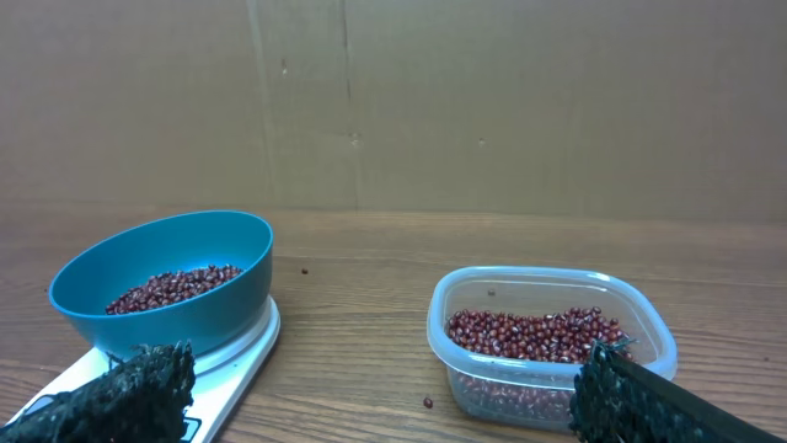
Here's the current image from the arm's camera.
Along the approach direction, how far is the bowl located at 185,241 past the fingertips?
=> 11.2 in
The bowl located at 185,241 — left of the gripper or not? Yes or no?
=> Yes
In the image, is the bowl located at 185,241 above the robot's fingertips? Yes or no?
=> Yes
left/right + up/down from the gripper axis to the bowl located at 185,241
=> Left 8.3 in, then down 4.6 in
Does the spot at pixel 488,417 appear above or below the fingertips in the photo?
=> Below
